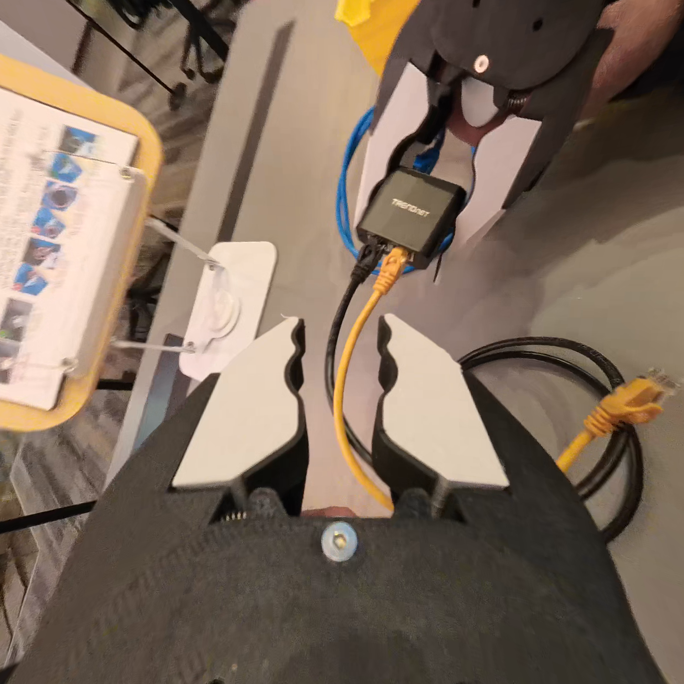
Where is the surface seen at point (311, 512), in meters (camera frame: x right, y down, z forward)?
(-0.032, 0.178, 0.300)

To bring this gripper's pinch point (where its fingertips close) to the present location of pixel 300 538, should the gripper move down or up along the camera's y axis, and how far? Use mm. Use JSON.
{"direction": "down", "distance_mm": 44}

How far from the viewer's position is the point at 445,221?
0.575ft

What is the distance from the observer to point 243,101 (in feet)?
1.75

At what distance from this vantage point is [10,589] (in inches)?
95.11

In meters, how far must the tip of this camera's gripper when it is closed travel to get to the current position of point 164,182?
2.93

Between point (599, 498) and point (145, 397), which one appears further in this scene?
point (145, 397)

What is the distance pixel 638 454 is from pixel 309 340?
29.2 cm

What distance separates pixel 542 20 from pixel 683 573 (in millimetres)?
301

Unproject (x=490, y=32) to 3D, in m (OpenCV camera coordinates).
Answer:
(0.070, -0.145, 0.135)

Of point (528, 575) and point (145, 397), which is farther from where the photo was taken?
point (145, 397)

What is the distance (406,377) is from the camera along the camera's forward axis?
9.0 centimetres

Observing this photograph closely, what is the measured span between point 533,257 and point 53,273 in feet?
1.44

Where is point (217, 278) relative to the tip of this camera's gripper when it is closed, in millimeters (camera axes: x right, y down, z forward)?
(-201, -93, 320)

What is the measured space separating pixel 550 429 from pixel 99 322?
1.334 feet

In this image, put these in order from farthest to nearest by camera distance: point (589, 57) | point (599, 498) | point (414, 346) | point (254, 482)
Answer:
1. point (599, 498)
2. point (589, 57)
3. point (414, 346)
4. point (254, 482)

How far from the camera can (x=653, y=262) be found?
19.9 centimetres

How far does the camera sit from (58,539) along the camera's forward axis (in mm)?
2158

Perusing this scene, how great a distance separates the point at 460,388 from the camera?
8.5 centimetres

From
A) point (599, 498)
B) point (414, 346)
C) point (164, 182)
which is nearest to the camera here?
point (414, 346)

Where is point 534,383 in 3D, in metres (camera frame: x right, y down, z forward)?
(0.150, 0.033, 0.223)

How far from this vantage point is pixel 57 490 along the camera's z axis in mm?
2324

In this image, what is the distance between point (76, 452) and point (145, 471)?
3141mm

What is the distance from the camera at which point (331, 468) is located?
11.91 inches

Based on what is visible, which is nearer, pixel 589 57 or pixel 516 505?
pixel 516 505

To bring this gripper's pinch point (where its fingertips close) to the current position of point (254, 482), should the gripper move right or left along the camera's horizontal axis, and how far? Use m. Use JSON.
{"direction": "left", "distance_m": 0.020}
